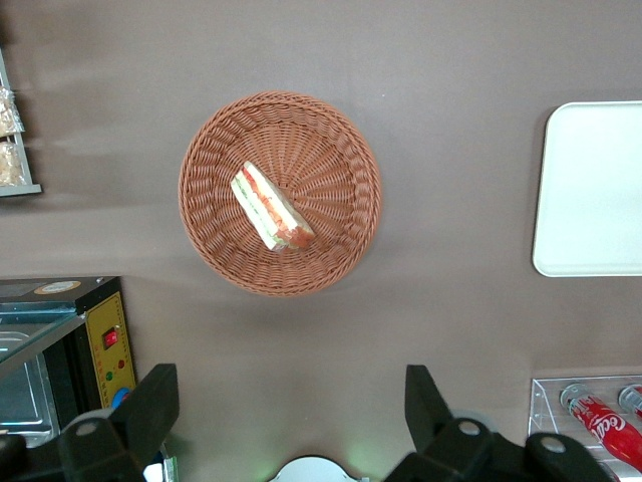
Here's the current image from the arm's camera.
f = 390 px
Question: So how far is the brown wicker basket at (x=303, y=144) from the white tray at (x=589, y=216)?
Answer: 458 millimeters

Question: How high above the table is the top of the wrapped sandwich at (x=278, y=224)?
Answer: 124 millimeters

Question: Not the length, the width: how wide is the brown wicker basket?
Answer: 293 millimeters

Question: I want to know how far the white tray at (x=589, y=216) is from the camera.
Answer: 603 millimeters

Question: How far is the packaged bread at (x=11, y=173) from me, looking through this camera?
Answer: 596 millimeters

